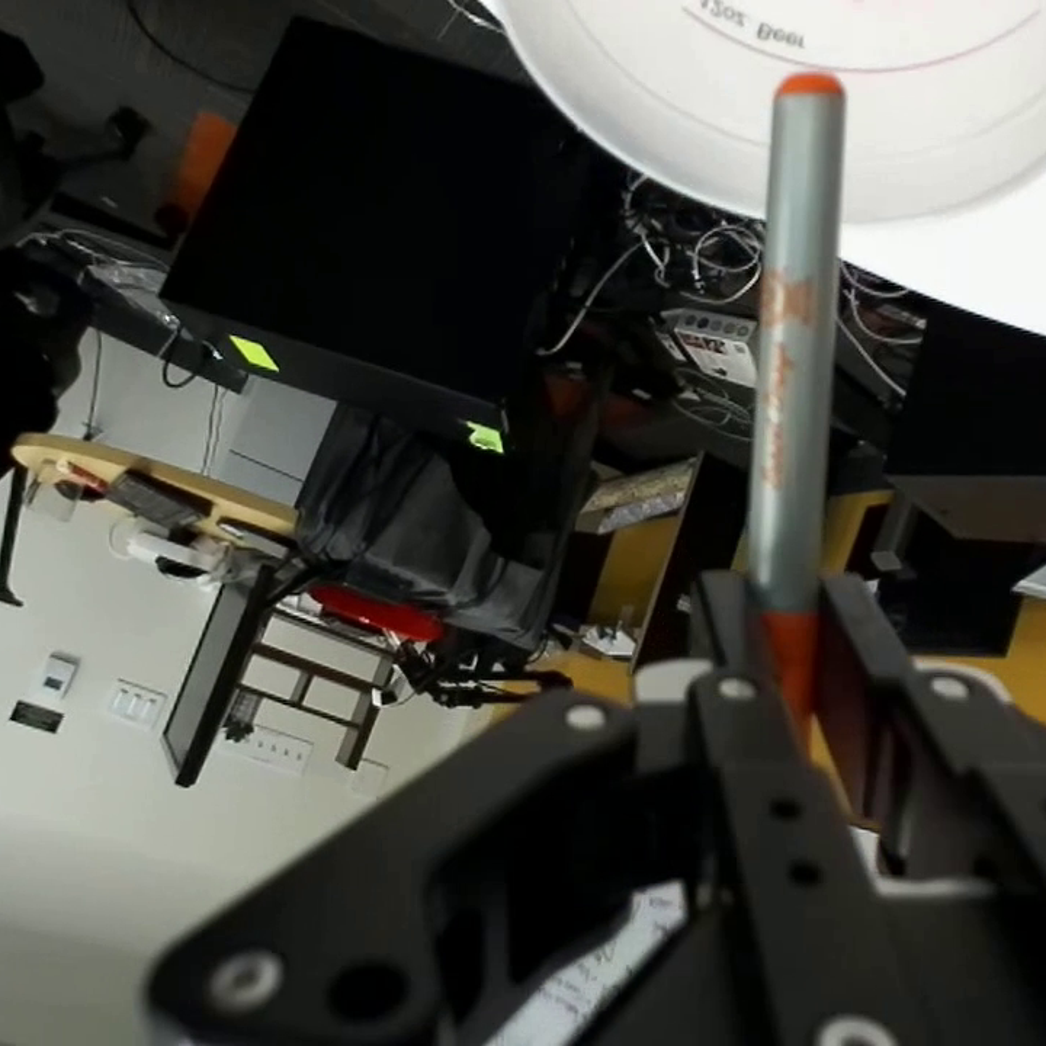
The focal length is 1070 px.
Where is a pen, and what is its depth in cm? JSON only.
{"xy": [796, 350], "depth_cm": 15.8}
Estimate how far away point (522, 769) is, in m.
0.111
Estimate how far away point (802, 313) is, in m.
0.156
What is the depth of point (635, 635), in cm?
439.8
